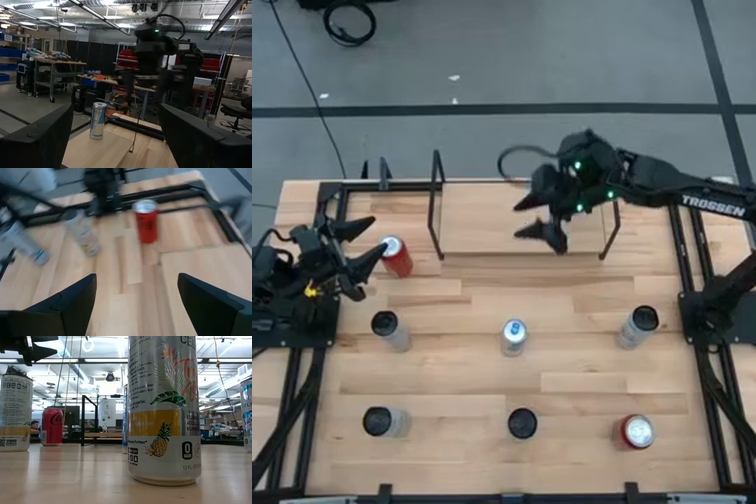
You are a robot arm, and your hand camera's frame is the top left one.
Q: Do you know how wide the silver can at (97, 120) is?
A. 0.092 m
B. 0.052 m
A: B. 0.052 m
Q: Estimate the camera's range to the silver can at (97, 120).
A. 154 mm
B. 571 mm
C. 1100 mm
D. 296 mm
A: B. 571 mm
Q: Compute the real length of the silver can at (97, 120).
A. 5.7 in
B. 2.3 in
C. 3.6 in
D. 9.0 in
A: A. 5.7 in
